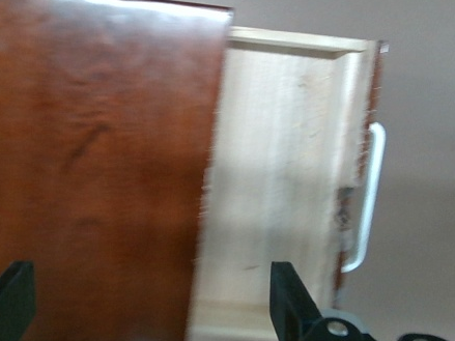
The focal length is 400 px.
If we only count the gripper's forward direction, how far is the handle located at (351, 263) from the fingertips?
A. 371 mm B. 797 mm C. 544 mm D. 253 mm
D
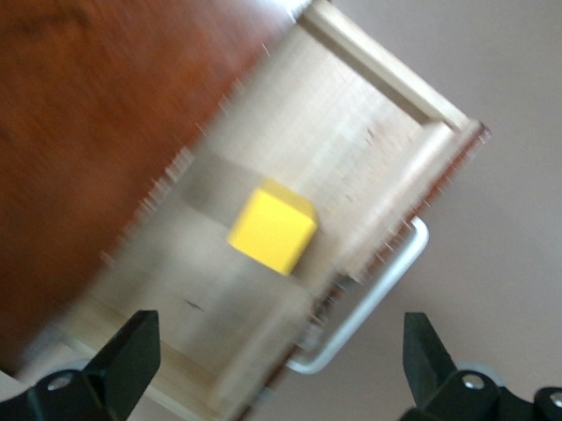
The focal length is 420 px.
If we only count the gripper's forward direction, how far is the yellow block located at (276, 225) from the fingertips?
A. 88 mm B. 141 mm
B
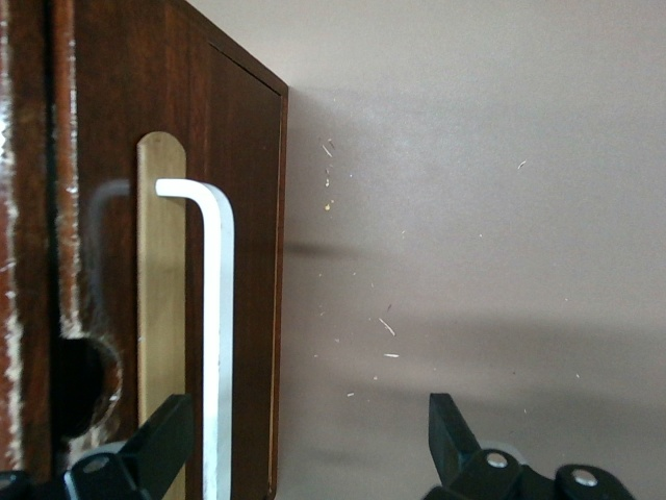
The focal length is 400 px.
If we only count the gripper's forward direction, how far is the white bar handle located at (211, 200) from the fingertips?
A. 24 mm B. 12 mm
B
